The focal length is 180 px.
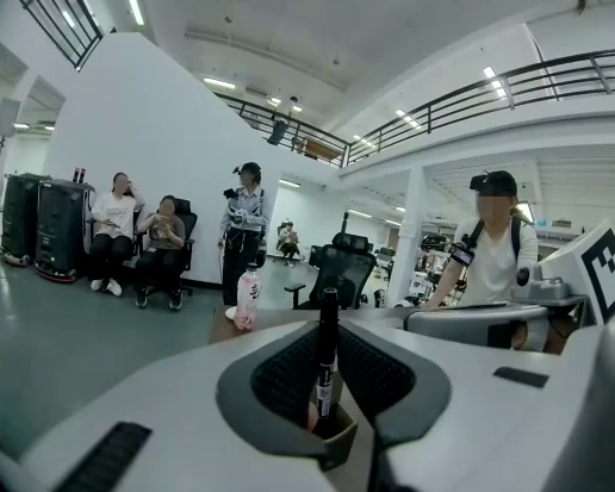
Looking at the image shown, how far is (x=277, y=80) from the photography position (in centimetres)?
428.9

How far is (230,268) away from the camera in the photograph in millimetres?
1866

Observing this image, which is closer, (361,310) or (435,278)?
(361,310)

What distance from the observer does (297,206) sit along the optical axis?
4966 millimetres

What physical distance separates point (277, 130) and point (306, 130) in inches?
32.84

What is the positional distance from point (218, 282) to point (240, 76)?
6.159 metres

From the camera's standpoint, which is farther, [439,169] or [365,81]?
[365,81]

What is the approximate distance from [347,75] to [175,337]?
6.336m

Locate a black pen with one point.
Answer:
[327,347]

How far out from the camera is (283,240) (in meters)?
4.812

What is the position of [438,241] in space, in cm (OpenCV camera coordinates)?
(174.3, -4.3, 205.4)

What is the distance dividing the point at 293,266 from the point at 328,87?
5.414 m

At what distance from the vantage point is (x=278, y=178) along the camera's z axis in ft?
8.193

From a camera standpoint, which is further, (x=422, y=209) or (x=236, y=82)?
(x=236, y=82)

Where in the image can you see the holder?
(336, 437)

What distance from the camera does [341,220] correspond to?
5.593 metres

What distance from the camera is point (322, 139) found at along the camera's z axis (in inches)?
161.50

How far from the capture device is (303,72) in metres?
3.866

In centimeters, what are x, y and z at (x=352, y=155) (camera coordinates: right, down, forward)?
(112.2, -233.6, 419.6)
